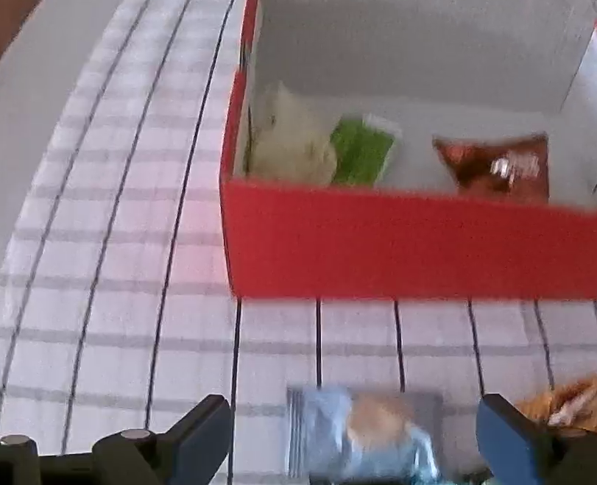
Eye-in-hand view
camera to the spot at pixel (183, 146) longer than camera to the spot at pixel (431, 265)?
[A] Yes [B] No
Answer: [A] Yes
Is the spot at pixel (372, 19) nearer than 30 cm to the camera or not?
[A] Yes [B] No
Answer: [B] No
If I'm looking through this camera, how far away is the spot at pixel (421, 454)?
[A] 25 cm [B] 39 cm
Answer: [A] 25 cm
What's the camera's distance to the spot at pixel (105, 296)?
[A] 22 cm [B] 32 cm
Answer: [B] 32 cm
Tell me how far into the scene the spot at pixel (380, 137) sits, measured from the camera.
[A] 66 cm [B] 39 cm [C] 23 cm [D] 13 cm
Answer: [B] 39 cm
